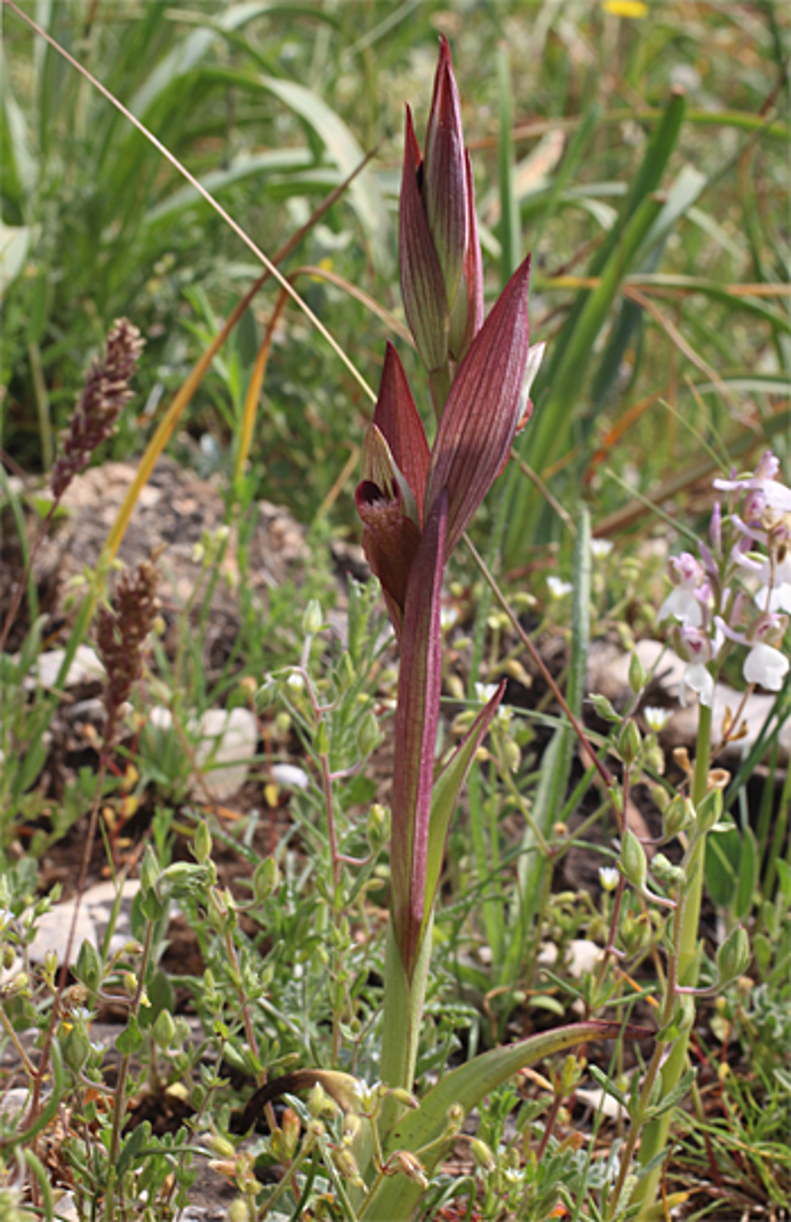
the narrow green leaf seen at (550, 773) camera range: 29 cm
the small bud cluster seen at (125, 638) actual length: 3 cm
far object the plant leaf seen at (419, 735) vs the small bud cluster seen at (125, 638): The small bud cluster
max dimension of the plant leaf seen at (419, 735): 6 cm
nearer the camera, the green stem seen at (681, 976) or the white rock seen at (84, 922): The green stem
